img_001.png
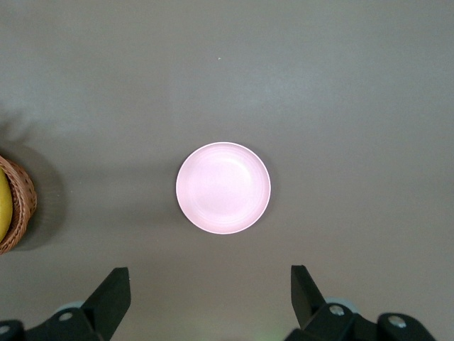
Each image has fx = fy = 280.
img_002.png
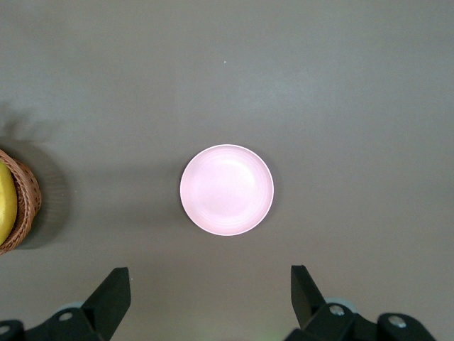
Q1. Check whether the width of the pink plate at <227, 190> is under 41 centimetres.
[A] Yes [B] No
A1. [A] Yes

